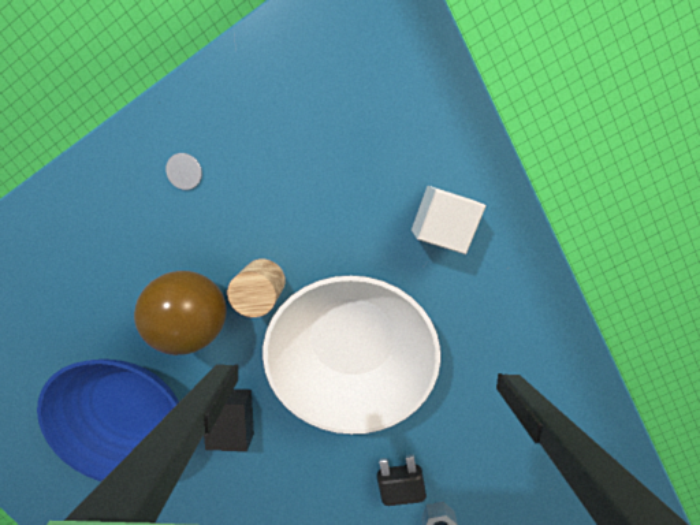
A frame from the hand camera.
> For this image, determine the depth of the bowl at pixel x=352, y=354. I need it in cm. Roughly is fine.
The bowl at pixel x=352, y=354 sits about 28 centimeters away.
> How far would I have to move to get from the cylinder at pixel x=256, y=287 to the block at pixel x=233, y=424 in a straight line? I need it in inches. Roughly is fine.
5 inches
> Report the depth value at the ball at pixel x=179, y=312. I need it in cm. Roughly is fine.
Roughly 23 centimeters from the viewpoint.
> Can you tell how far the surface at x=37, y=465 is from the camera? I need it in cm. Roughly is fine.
It's 33 centimeters away.
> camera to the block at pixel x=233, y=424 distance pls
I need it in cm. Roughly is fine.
That's 29 centimeters.
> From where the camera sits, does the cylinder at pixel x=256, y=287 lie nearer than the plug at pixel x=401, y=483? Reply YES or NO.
YES
